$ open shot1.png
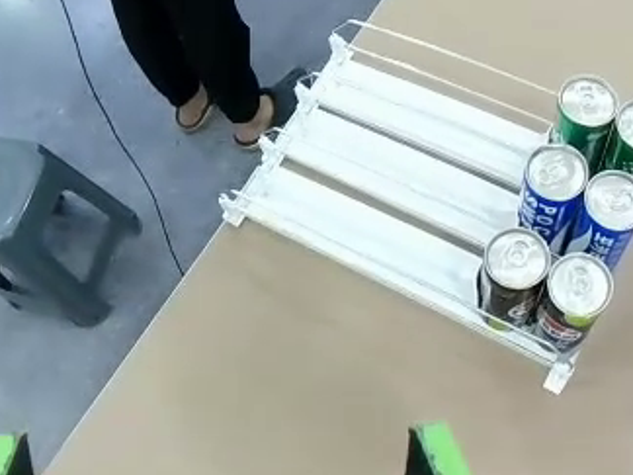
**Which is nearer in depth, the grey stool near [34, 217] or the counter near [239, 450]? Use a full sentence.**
The grey stool near [34, 217] and the counter near [239, 450] differ in depth, and the closer of them is the counter.

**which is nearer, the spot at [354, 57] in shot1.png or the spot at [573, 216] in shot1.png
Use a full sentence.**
Of the spot at [354, 57] in shot1.png and the spot at [573, 216] in shot1.png, the camera is closer to the spot at [573, 216] in shot1.png.

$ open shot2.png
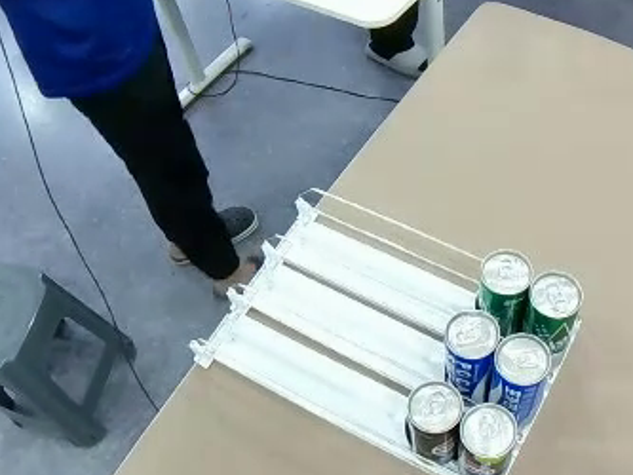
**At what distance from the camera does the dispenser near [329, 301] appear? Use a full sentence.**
In camera coordinates, the dispenser near [329, 301] has a depth of 31.9 inches.

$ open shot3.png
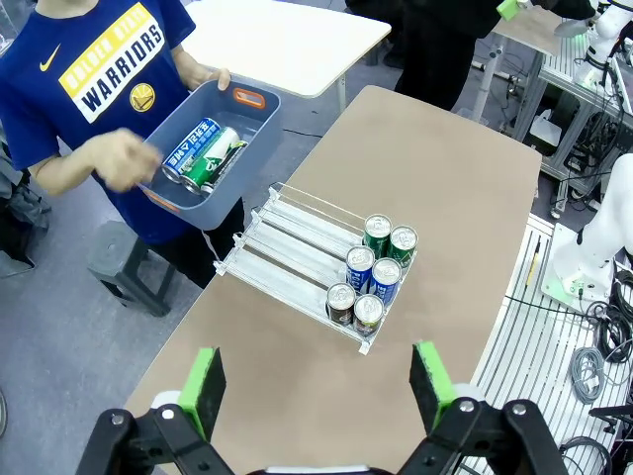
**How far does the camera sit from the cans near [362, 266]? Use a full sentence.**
The z-distance from the camera to the cans near [362, 266] is 24.4 inches.

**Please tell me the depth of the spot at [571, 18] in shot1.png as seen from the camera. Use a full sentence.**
The camera sees the spot at [571, 18] in shot1.png at a depth of 30.0 inches.

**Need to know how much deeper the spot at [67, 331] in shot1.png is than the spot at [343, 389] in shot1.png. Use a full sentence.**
The difference in camera distance, the spot at [67, 331] in shot1.png minus the spot at [343, 389] in shot1.png, is 42.0 inches.

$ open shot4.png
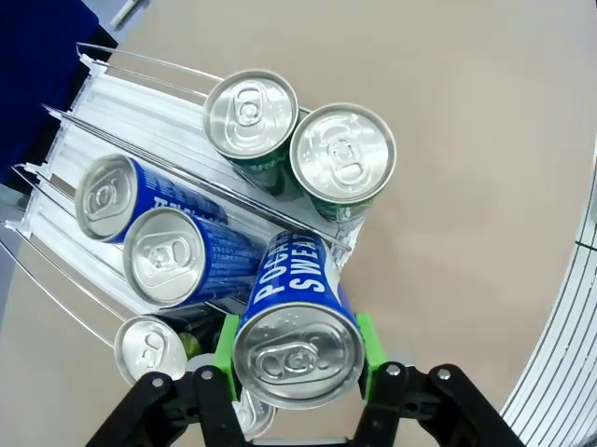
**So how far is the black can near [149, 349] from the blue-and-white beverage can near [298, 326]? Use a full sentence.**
distance from the black can near [149, 349] to the blue-and-white beverage can near [298, 326] is roughly 4.5 inches

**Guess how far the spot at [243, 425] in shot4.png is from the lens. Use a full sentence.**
The range from the camera to the spot at [243, 425] in shot4.png is 6.6 inches.

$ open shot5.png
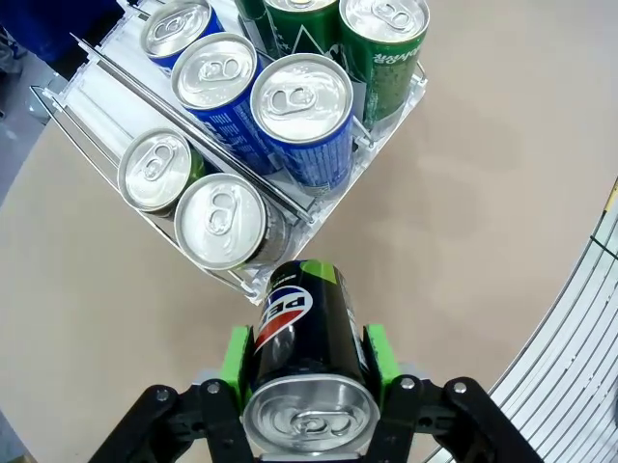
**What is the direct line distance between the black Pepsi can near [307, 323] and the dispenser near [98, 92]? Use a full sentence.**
The dispenser near [98, 92] lies at a distance from the black Pepsi can near [307, 323] of about 15.3 inches.

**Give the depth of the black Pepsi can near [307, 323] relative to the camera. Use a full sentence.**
The black Pepsi can near [307, 323] appears at a camera distance of 5.3 inches.

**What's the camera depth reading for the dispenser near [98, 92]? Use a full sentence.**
The distance between the lens and the dispenser near [98, 92] is 13.4 inches.

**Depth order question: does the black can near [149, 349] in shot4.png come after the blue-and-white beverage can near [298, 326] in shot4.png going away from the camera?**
yes

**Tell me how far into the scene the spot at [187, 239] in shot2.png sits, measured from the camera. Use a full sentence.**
The distance between the camera and the spot at [187, 239] in shot2.png comes out to 66.8 inches.

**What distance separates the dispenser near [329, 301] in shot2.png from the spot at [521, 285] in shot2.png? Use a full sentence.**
The vector from the dispenser near [329, 301] in shot2.png to the spot at [521, 285] in shot2.png has a length of 10.1 inches.

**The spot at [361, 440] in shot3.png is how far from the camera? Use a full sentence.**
The distance between the lens and the spot at [361, 440] in shot3.png is 23.7 inches.

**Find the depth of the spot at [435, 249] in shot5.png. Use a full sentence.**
The spot at [435, 249] in shot5.png has a depth from the camera of 11.4 inches.

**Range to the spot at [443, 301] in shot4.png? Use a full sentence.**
From the lens, the spot at [443, 301] in shot4.png is about 11.2 inches away.

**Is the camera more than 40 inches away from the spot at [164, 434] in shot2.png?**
no

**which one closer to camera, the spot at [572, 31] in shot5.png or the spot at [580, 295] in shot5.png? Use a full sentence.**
Between the spot at [572, 31] in shot5.png and the spot at [580, 295] in shot5.png, the one more in the foreground is the spot at [572, 31] in shot5.png.

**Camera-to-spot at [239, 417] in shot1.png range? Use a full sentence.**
The distance from the camera to the spot at [239, 417] in shot1.png is 25.6 inches.

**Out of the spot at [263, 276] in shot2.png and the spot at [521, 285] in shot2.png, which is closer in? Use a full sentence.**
In the depth comparison of the spot at [263, 276] in shot2.png and the spot at [521, 285] in shot2.png, the closer one is the spot at [521, 285] in shot2.png.

